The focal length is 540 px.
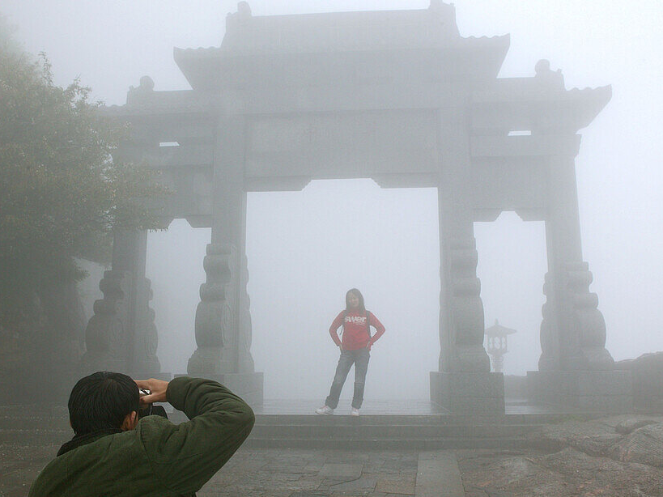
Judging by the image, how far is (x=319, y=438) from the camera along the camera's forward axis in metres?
6.43

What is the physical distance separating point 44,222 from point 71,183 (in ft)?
2.41

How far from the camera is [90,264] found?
1474cm

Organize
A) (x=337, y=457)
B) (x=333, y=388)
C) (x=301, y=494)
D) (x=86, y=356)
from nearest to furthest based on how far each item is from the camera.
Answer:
1. (x=301, y=494)
2. (x=337, y=457)
3. (x=333, y=388)
4. (x=86, y=356)

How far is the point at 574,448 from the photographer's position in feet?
18.3

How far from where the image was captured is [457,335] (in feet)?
26.5

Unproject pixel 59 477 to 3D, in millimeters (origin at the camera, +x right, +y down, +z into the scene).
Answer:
(-664, 561, 1299)

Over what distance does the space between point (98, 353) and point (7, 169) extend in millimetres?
3448

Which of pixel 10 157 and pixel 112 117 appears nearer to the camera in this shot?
pixel 10 157

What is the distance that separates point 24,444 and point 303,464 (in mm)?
3660

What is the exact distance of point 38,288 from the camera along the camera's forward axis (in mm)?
10152

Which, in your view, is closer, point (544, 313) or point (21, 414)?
point (21, 414)

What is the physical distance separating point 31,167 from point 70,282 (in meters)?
3.95

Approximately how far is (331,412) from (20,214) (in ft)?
17.0

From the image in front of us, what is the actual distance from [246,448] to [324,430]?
947 millimetres

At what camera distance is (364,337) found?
6969mm

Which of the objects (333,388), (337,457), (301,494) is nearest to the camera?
(301,494)

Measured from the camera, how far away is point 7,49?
40.6ft

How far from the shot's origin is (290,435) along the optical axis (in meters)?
6.53

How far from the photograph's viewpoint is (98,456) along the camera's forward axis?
1312mm

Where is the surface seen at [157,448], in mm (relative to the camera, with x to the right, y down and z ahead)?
(-438, 503, 1347)

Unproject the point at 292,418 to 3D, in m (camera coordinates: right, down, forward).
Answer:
(-0.50, 2.19, 6.91)

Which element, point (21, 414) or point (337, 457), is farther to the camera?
point (21, 414)
